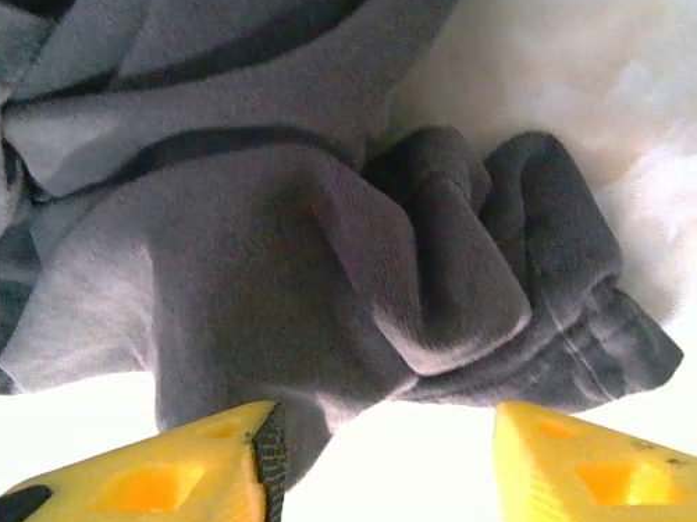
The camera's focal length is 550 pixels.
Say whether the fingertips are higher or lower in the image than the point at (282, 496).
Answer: higher
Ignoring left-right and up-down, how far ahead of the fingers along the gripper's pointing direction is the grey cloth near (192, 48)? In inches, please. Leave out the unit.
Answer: 2.2
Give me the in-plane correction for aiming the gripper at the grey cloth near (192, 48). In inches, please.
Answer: left by 1.7, then up by 2.2
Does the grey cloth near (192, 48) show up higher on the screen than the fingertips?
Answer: yes
